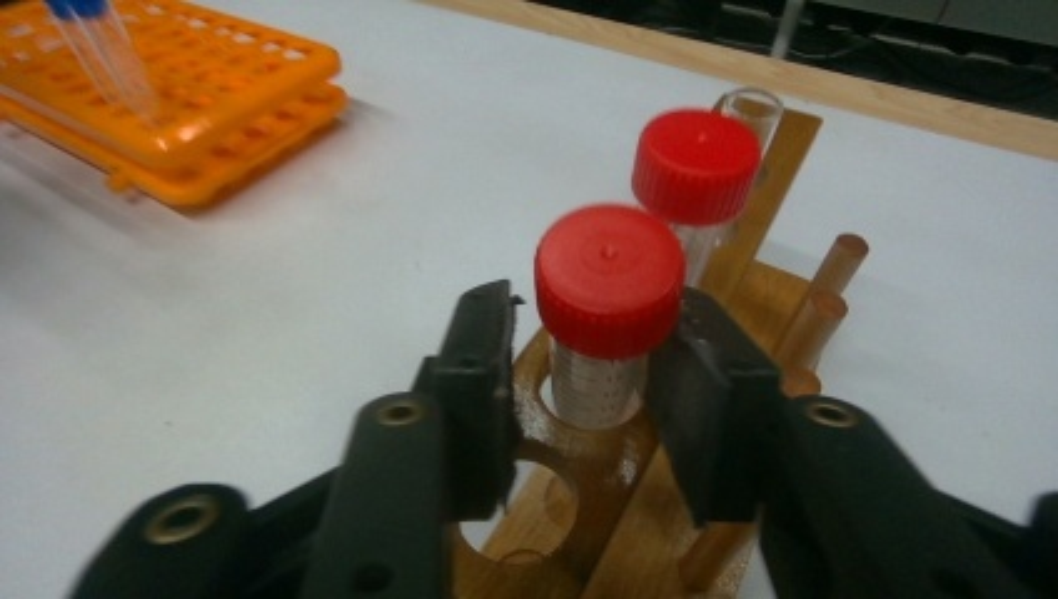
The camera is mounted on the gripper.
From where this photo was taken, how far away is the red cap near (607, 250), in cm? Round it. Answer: 6 cm or so.
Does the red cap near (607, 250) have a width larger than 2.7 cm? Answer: Nope.
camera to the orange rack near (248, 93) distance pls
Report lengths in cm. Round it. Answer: Approximately 28 cm.
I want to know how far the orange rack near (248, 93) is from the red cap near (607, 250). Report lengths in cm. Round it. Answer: roughly 29 cm
